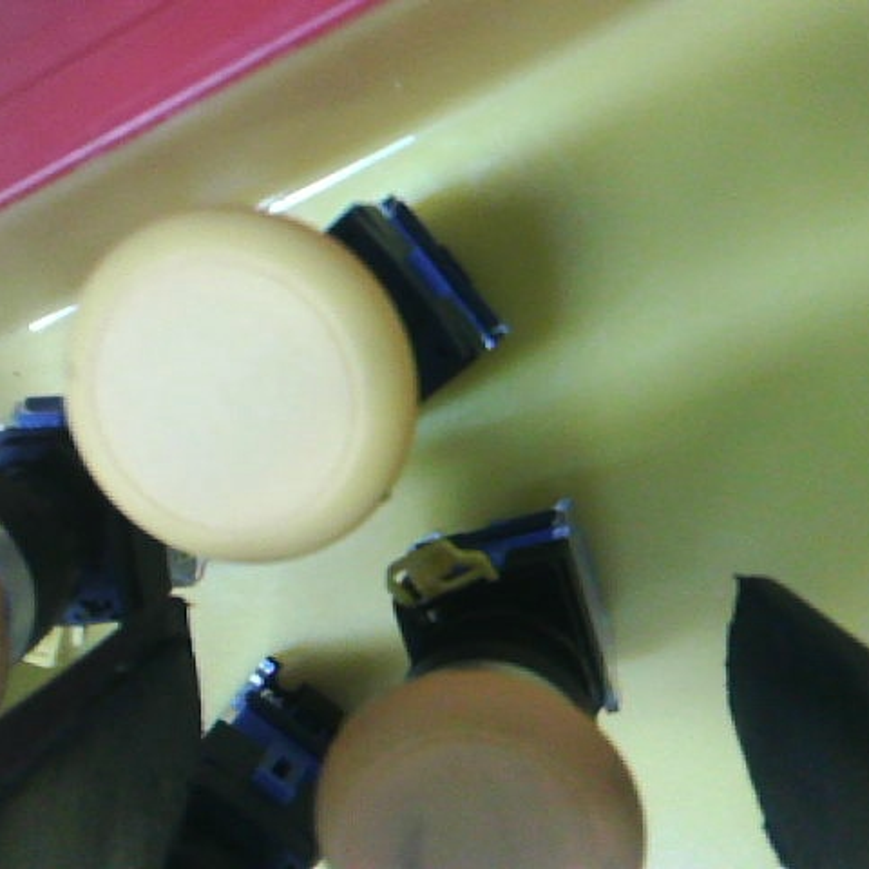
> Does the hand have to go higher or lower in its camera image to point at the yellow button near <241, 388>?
up
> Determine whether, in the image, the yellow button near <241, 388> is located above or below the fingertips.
above
